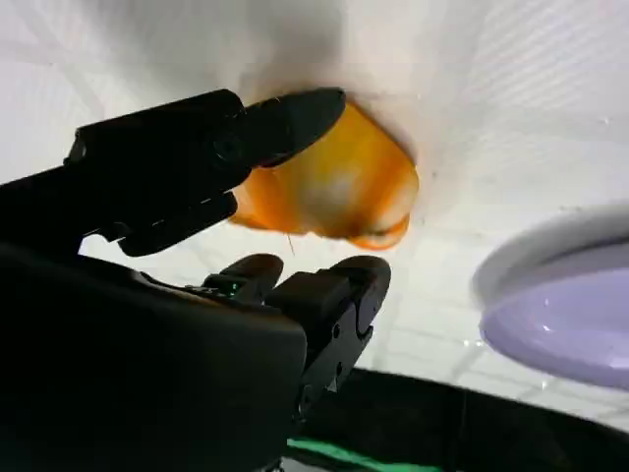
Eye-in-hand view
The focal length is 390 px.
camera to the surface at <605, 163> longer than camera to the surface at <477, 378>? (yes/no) no
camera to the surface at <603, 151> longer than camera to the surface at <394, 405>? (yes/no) no
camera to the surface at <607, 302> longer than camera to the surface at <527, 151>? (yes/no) yes
